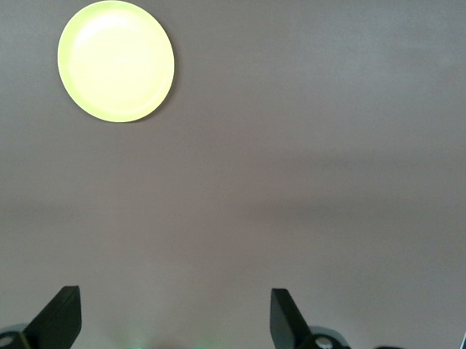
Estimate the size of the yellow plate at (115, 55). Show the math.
Actual size ~ 18.5 cm
Opposite edges: (115, 1), (115, 121)
Apparent size = 121 - 1 = 120 px
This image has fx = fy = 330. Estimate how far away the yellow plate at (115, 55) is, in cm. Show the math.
Distance = focal length * actual size / apparent size = 330 * 18.5 / 120 = 50.9 cm
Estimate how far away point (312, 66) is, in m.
0.54
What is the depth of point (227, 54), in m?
0.53
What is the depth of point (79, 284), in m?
0.65
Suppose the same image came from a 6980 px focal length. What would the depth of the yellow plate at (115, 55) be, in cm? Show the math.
Distance = focal length * actual size / apparent size = 6980 * 18.5 / 120 = 1076.1 cm
